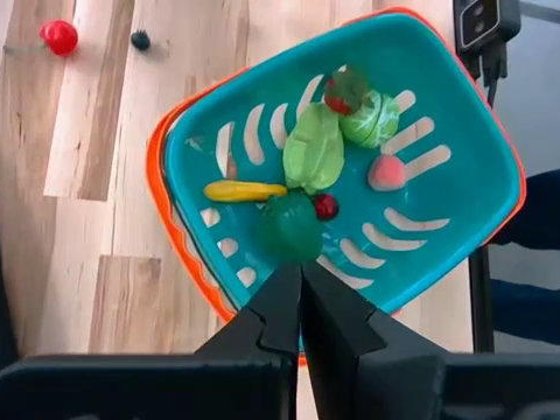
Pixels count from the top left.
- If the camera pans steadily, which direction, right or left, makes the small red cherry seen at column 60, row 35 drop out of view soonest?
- right
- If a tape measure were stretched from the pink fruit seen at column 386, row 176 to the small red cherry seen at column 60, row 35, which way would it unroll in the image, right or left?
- left
